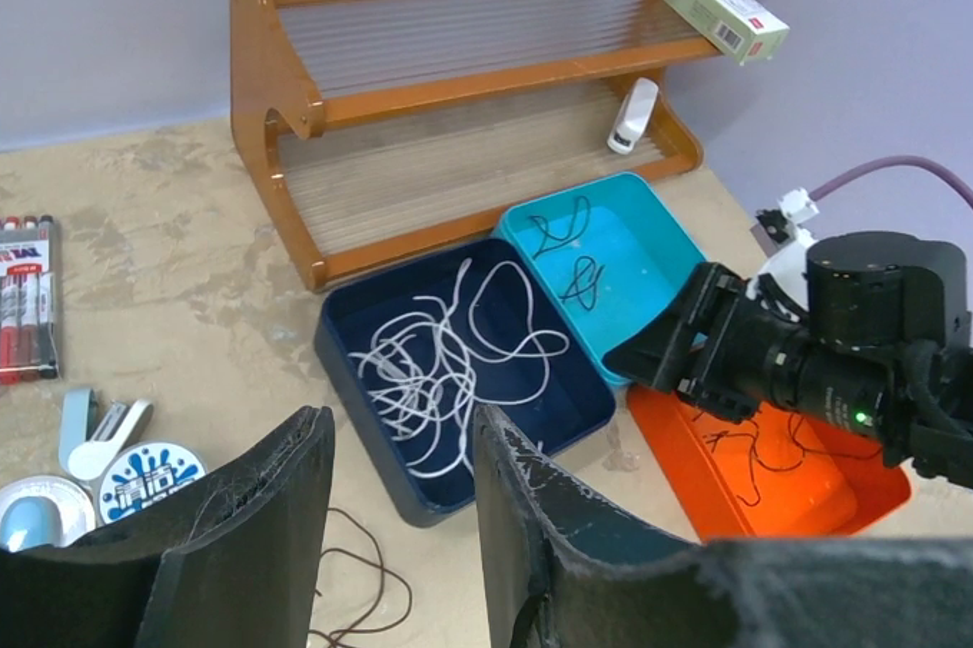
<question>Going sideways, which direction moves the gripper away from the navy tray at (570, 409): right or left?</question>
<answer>Left.</answer>
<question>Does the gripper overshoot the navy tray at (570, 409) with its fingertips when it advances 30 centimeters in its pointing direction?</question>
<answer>Yes.</answer>
